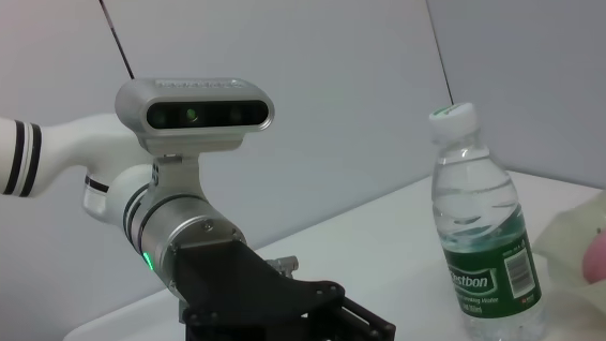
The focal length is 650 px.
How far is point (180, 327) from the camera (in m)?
0.720
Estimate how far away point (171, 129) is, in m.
0.374
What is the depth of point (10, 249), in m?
0.784
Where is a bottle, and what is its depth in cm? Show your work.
Location: (475, 207)
Opposite edges: (439, 237), (523, 216)
Span in the image = √((523 - 439)² + (237 - 216)²) = 87 px
Real span ≈ 5.8 cm
Distance = focal length × real span / span in the image = 650 × 5.8 / 87 = 43.3 cm
